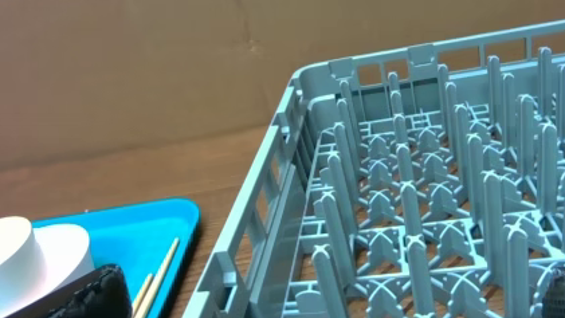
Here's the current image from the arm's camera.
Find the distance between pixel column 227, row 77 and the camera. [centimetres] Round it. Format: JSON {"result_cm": 62}
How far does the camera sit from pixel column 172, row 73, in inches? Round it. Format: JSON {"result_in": 25}
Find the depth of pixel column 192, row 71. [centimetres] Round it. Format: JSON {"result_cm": 62}
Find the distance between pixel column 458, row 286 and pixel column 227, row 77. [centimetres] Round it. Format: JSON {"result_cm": 45}
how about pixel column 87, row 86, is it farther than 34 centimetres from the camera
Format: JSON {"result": true}
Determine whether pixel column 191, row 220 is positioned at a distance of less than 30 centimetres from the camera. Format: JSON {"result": false}
